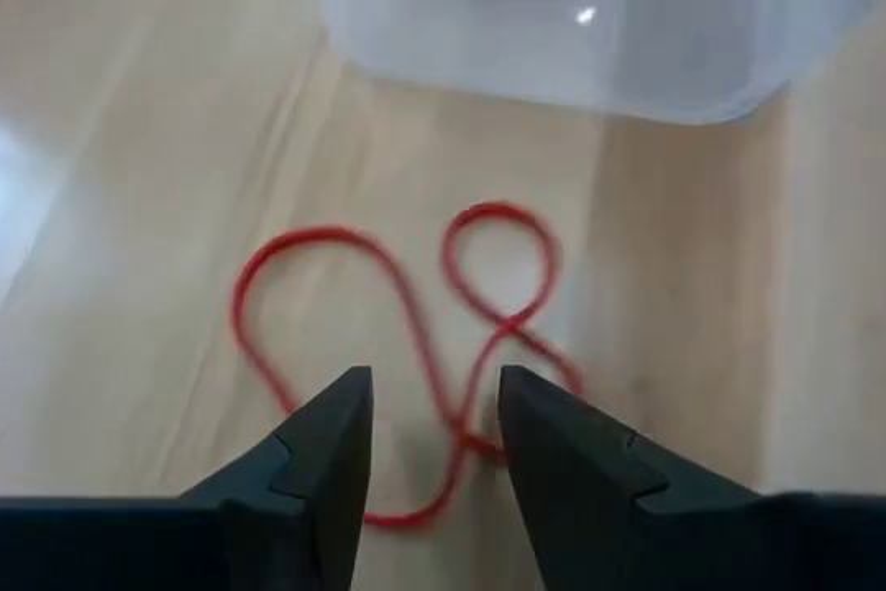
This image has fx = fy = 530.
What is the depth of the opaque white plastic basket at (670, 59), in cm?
14.2
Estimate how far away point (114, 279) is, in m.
0.131
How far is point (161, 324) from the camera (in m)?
0.126
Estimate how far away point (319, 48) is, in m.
0.150
